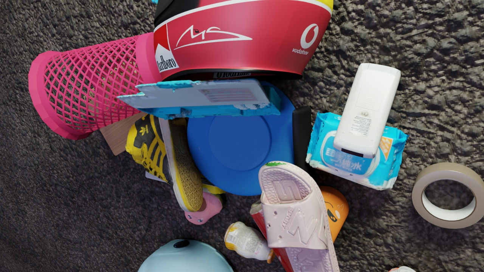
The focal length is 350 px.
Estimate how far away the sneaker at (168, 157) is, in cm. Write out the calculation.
Edge pixels: (130, 128), (202, 202)
Physical size across the view ≈ 20.6 cm
Size in the image = √((202 − 130)² + (202 − 128)²) = 103 px
Distance from the camera = focal length × physical size / size in the image = 350 × 20.6 / 103 = 70.0 cm
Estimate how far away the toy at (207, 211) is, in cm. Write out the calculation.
Edge pixels: (218, 195), (192, 223)
Physical size across the view ≈ 8.4 cm
Size in the image = √((218 − 192)² + (223 − 195)²) = 38 px
Distance from the camera = focal length × physical size / size in the image = 350 × 8.4 / 38 = 77.4 cm
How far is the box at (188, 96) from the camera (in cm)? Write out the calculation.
Edge pixels: (123, 101), (279, 95)
Physical size across the view ≈ 23.9 cm
Size in the image = √((279 − 123)² + (101 − 95)²) = 156 px
Distance from the camera = focal length × physical size / size in the image = 350 × 23.9 / 156 = 53.6 cm
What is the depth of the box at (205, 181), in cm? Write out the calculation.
Edge pixels: (145, 172), (224, 191)
Physical size across the view ≈ 17.5 cm
Size in the image = √((224 − 145)² + (191 − 172)²) = 81 px
Distance from the camera = focal length × physical size / size in the image = 350 × 17.5 / 81 = 75.6 cm
